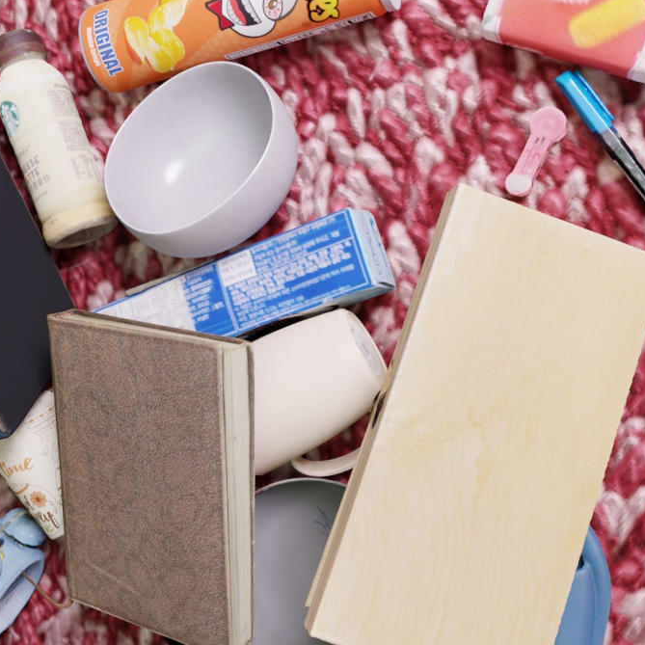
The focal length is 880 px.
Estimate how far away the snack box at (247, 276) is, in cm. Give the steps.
Edge pixels: (96, 313), (372, 215)
Actual size ≈ 20.3 cm
Size in the image = √((372 − 96)² + (313 − 215)²) = 293 px
Depth = focal length × actual size ÷ size in the image = 880 × 20.3 ÷ 293 = 61.0 cm
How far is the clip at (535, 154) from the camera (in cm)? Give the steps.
Edge pixels: (556, 108), (518, 197)
Actual size ≈ 6.0 cm
Size in the image = √((556 − 518)² + (197 − 108)²) = 97 px
Depth = focal length × actual size ÷ size in the image = 880 × 6.0 ÷ 97 = 54.4 cm
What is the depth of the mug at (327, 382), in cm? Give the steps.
Edge pixels: (346, 309), (257, 474)
Actual size ≈ 12.4 cm
Size in the image = √((346 − 257)² + (474 − 309)²) = 187 px
Depth = focal length × actual size ÷ size in the image = 880 × 12.4 ÷ 187 = 58.4 cm
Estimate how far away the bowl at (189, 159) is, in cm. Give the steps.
Edge pixels: (200, 64), (200, 257)
Actual size ≈ 13.0 cm
Size in the image = 257 − 64 = 193 px
Depth = focal length × actual size ÷ size in the image = 880 × 13.0 ÷ 193 = 59.3 cm
